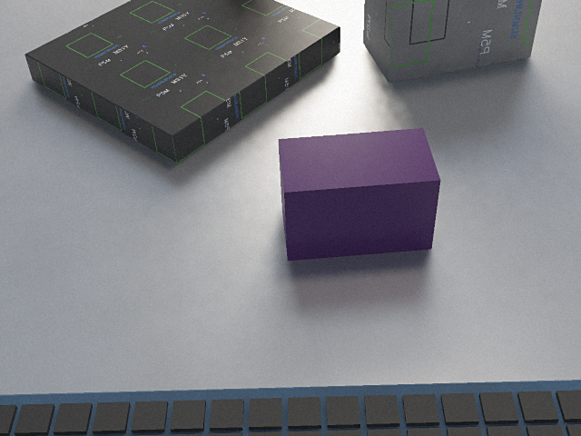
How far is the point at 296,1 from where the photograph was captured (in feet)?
2.347

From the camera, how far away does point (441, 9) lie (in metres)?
0.580

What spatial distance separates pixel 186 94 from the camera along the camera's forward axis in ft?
1.865

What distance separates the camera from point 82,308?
0.457m

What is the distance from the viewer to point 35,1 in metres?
0.732

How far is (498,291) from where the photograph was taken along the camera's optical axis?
1.496 ft

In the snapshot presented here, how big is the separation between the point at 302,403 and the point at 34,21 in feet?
1.574

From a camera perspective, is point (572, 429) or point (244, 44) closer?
point (572, 429)

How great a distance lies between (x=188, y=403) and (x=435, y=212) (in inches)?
7.15

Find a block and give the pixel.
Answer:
(358, 193)

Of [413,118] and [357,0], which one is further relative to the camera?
[357,0]

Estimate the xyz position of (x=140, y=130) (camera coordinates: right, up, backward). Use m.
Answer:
(-0.107, 0.063, -0.558)

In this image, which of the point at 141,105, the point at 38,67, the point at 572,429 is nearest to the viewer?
the point at 572,429

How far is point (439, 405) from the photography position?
1.265ft

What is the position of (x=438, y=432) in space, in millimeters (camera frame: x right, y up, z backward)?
(71, -102, -371)

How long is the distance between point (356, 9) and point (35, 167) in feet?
1.048

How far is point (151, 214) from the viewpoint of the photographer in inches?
20.21

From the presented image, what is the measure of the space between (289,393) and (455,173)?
0.706 ft
